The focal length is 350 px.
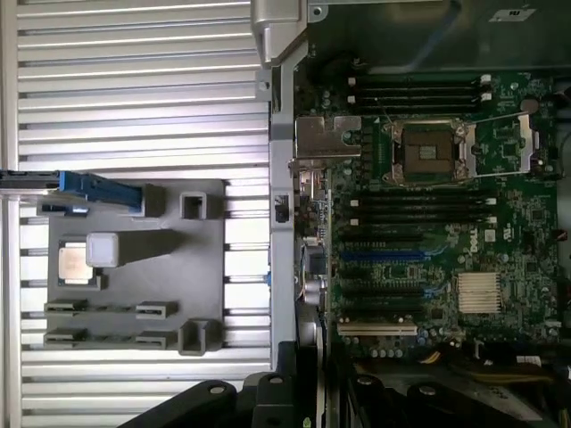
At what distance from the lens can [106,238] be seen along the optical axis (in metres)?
0.280

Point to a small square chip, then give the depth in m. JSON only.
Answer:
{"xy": [74, 264], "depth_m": 0.405}

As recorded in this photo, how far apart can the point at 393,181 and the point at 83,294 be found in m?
0.387

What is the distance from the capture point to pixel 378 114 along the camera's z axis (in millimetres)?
398

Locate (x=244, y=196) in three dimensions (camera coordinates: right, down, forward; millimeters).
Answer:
(-47, -26, 420)

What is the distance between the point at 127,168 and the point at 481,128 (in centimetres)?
42.0

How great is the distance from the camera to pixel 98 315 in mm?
396

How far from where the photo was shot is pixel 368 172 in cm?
39.5

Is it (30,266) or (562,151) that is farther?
(30,266)

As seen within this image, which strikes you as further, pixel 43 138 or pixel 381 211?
pixel 43 138

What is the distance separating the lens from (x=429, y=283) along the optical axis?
15.50 inches

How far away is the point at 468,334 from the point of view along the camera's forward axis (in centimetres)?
39.1

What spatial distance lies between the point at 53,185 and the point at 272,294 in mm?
192

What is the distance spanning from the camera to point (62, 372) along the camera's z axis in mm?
430

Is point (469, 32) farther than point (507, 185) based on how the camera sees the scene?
No

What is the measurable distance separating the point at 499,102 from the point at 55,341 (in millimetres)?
573

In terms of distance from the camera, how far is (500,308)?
0.384m

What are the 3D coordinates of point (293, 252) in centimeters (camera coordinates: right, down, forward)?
(0.6, 2.5, 25.2)
